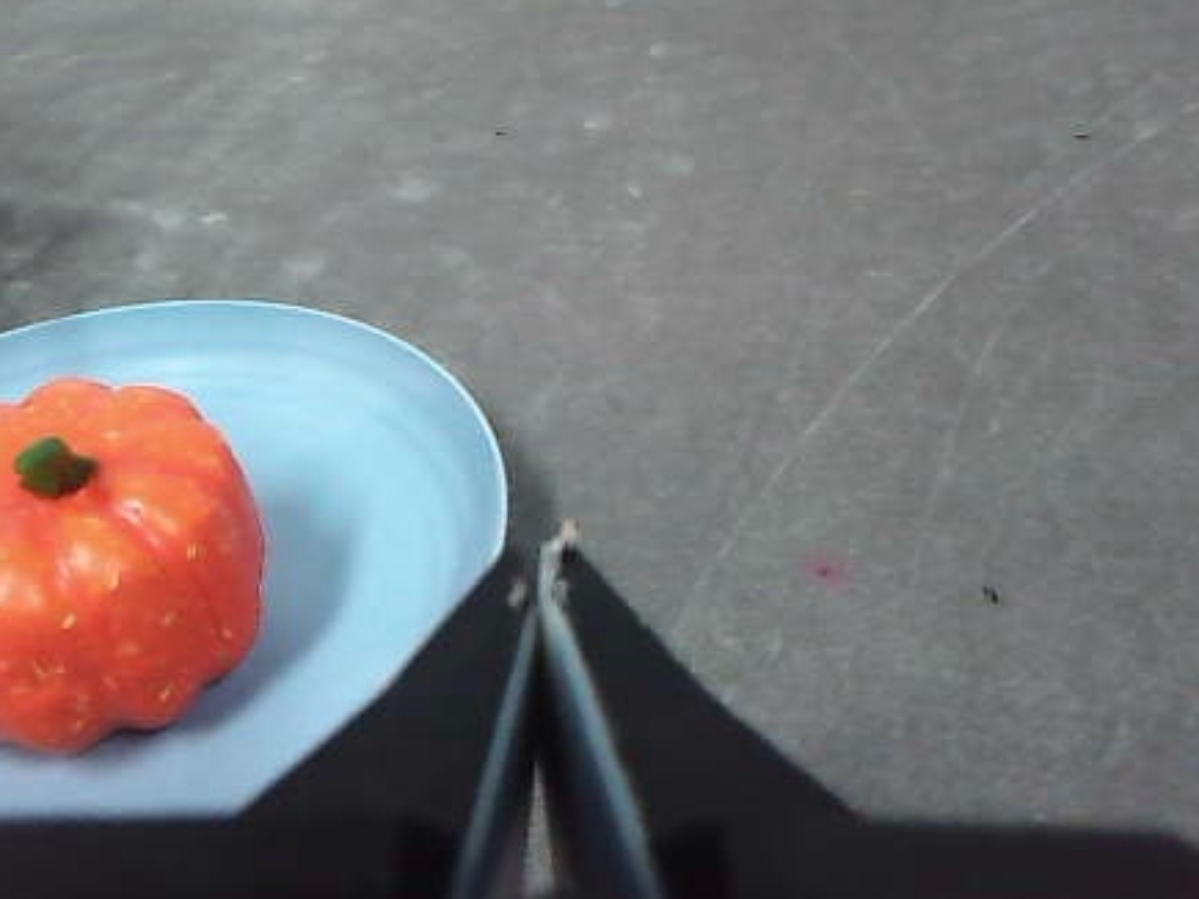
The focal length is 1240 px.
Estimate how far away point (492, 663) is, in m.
0.100
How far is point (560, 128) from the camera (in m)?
0.510
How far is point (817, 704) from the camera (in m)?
0.262
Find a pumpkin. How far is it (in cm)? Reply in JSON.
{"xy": [62, 561], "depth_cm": 23.6}
